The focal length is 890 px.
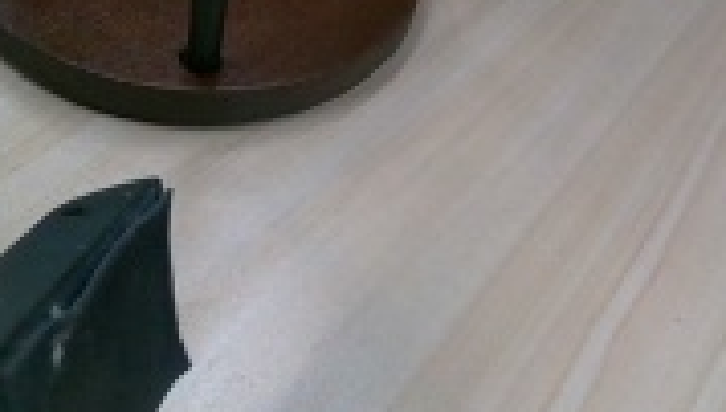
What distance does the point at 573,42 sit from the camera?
0.730ft

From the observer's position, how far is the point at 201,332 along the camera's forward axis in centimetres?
15.8

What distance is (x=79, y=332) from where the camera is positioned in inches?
3.03

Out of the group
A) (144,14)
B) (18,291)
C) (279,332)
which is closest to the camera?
(18,291)

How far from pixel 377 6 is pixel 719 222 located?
9.2cm

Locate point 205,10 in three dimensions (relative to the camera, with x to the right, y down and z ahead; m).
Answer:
(-0.028, -0.036, 0.162)

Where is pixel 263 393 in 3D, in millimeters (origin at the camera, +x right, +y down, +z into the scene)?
(-17, 32, 153)

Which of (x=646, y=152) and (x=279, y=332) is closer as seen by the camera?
(x=279, y=332)

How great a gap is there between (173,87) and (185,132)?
1.1 cm

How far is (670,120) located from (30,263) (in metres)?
0.171

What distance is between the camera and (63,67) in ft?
0.571

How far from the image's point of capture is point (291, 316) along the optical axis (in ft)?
0.534

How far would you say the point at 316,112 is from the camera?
19.2cm

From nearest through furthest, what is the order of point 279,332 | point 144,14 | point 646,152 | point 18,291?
1. point 18,291
2. point 279,332
3. point 144,14
4. point 646,152

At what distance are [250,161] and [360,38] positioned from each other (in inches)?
1.45

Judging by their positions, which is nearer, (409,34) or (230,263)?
(230,263)

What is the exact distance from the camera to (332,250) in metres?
0.173

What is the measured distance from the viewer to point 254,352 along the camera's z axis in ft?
0.516

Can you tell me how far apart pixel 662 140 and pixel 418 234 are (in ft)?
0.234

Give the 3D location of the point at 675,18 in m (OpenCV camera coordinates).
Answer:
(0.086, -0.052, 0.237)

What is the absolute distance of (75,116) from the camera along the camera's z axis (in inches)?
7.07

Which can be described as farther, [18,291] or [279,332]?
[279,332]

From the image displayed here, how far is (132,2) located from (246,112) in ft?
0.109
